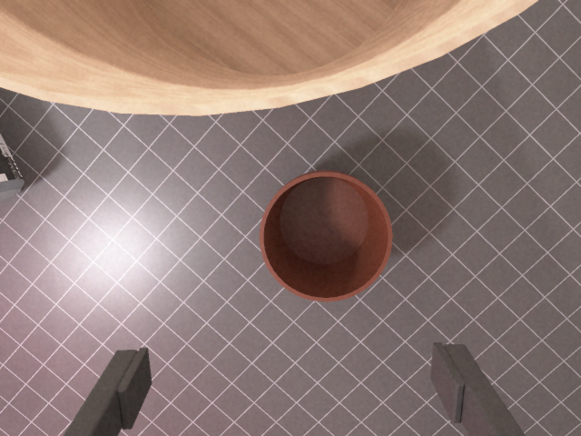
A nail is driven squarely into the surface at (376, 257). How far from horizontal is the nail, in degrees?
2
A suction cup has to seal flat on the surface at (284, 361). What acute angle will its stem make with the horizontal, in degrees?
90
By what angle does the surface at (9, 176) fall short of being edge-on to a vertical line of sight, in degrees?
1
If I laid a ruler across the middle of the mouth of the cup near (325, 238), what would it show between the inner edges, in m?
0.065
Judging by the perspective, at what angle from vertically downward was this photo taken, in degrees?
11
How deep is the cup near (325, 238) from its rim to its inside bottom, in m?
0.049
